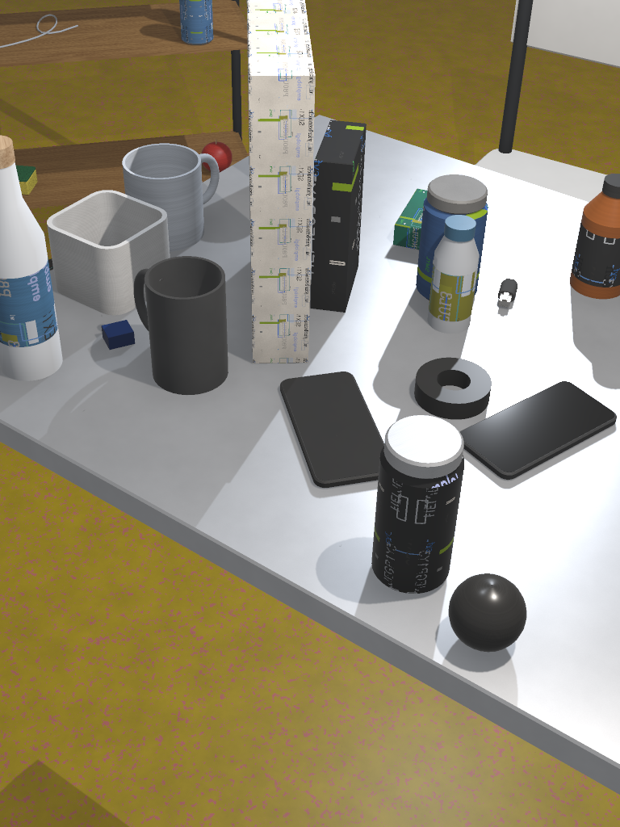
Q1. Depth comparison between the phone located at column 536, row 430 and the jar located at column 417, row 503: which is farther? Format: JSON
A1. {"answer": "phone"}

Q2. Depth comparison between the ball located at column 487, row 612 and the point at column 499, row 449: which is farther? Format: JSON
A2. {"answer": "point at column 499, row 449"}

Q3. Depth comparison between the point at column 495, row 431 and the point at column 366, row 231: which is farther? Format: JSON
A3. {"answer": "point at column 366, row 231"}

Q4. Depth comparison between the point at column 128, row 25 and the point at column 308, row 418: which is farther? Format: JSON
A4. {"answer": "point at column 128, row 25"}

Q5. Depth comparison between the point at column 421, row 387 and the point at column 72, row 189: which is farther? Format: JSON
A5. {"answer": "point at column 72, row 189"}

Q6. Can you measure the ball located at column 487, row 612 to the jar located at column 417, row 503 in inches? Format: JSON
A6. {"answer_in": 3.6}

